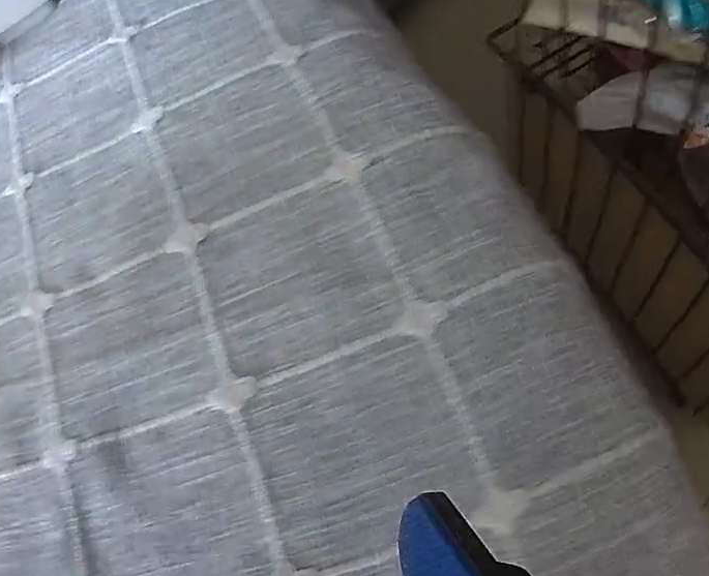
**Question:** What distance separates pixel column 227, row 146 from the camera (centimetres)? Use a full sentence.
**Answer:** Looking through the camera, pixel column 227, row 146 is about 26.3 cm away.

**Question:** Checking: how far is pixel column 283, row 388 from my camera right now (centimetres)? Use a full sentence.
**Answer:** In camera coordinates, pixel column 283, row 388 has a depth of 21.6 cm.

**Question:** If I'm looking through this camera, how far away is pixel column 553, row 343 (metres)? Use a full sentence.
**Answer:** The z-distance from the camera to pixel column 553, row 343 is 0.209 m.

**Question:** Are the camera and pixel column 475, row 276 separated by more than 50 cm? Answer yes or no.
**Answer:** No

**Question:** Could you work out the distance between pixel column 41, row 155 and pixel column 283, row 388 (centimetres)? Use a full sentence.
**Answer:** Between pixel column 41, row 155 and pixel column 283, row 388, the distance is 17.5 cm.

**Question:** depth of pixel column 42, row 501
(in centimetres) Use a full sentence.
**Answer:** The camera sees pixel column 42, row 501 at a depth of 20.7 cm.

